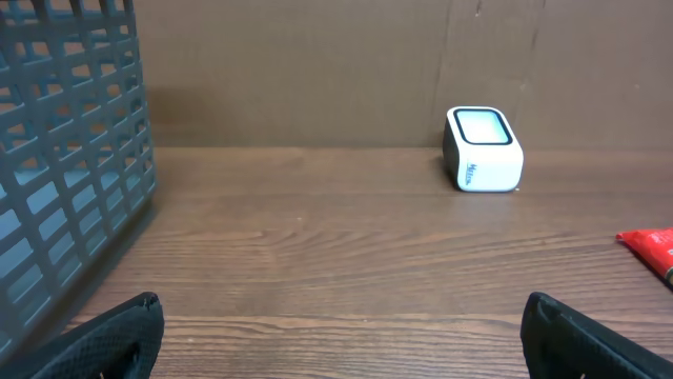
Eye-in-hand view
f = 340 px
From the wrist camera view, how far is the thin red stick packet from the fingertips?
A: 35.8 inches
B: 16.4 inches
B: 16.4 inches

